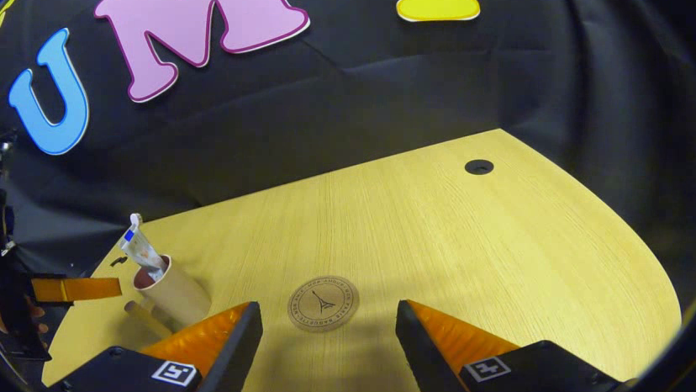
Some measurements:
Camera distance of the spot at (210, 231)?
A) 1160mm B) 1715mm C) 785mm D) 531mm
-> D
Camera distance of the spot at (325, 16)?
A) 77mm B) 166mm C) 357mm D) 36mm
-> C
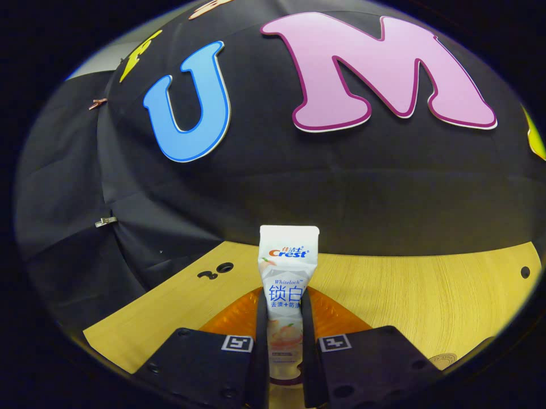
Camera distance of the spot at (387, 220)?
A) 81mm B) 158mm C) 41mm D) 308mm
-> D
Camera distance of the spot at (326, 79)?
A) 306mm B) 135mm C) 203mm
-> C
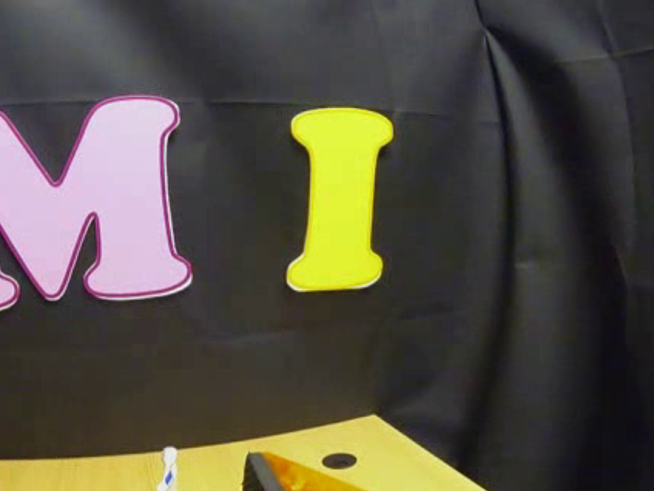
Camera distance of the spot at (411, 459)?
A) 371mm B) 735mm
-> B
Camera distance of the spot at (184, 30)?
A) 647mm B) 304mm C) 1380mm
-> A
